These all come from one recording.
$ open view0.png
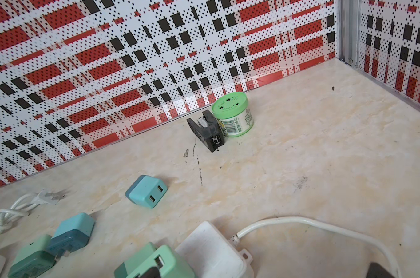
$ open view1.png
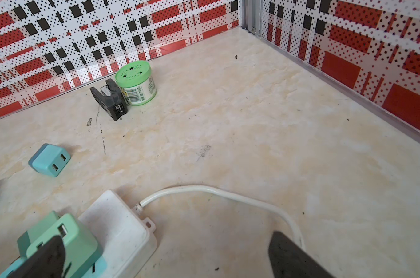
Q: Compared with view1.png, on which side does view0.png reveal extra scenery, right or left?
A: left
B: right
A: A
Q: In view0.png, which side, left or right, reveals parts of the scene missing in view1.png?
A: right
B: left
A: B
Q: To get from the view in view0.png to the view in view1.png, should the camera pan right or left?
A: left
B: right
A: B
